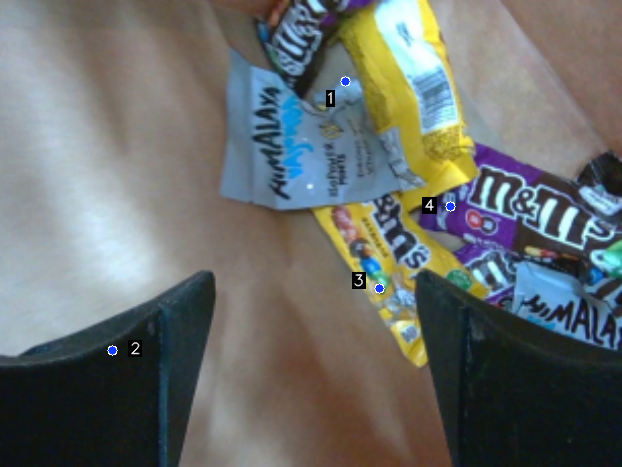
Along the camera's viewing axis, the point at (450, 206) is 245 millimetres out.
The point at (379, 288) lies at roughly 243 millimetres from the camera.
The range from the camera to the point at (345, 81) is 257 millimetres.
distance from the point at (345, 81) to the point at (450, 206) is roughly 109 millimetres
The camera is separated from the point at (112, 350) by 77 millimetres.
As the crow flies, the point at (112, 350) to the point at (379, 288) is 185 millimetres.
